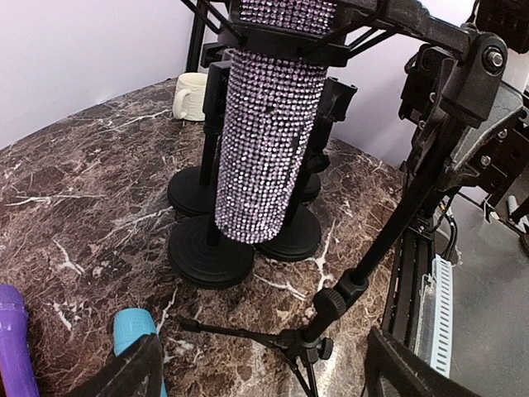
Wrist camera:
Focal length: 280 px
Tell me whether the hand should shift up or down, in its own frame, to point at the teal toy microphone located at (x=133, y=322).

Down.

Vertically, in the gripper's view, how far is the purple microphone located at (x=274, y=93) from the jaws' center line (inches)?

Up by 3.2 inches.

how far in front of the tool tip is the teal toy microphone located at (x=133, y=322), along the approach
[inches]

Around 3.7 inches.

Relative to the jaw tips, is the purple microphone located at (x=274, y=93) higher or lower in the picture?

Higher.

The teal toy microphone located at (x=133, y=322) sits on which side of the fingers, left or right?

Left.

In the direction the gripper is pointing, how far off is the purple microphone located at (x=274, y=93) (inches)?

Around 1.6 inches.

